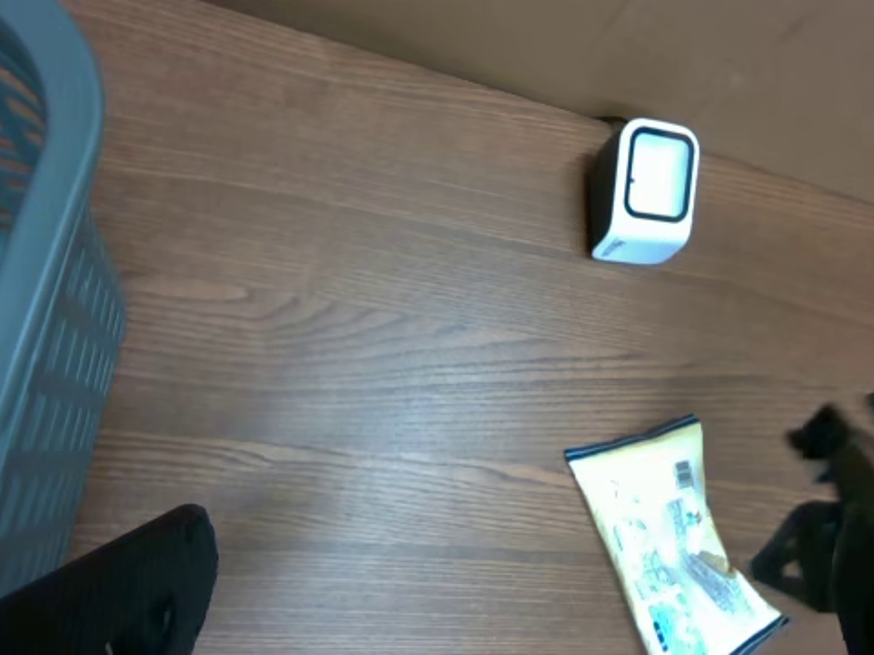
### Need to align with the basket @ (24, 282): what's my horizontal and vertical correction in inches? Return JSON. Count right and down as positive.
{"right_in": -6.4, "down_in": 0.0}

### If the gripper moves 3 inches in the direction it points, is it still short of the basket, or not? Return JSON.
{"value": true}

